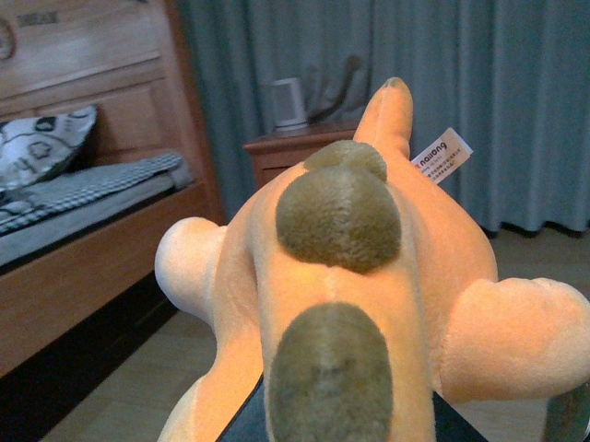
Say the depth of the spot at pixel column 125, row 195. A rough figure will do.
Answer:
That's 94 cm.
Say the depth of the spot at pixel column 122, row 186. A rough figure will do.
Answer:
That's 94 cm.
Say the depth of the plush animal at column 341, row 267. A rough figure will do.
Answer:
That's 6 cm.
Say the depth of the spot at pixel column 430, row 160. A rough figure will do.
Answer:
That's 19 cm.
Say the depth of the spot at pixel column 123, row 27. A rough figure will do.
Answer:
That's 104 cm.
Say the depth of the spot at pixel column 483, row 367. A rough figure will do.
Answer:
That's 11 cm.
